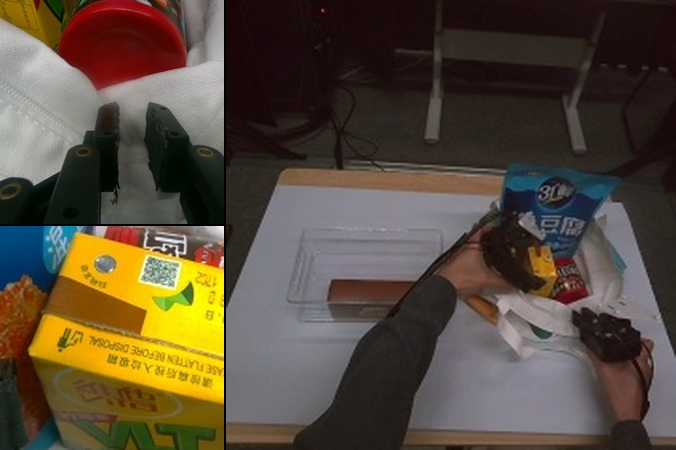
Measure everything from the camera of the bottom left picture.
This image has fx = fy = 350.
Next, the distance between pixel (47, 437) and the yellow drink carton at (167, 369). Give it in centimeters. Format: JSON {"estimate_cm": 10.2}
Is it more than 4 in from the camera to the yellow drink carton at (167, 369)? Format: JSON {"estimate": false}
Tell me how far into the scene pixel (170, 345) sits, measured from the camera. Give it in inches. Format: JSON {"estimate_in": 3.3}
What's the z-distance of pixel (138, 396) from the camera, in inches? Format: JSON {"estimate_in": 3.4}
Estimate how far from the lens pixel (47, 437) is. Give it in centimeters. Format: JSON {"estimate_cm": 16.4}
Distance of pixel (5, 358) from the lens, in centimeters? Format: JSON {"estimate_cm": 10.4}
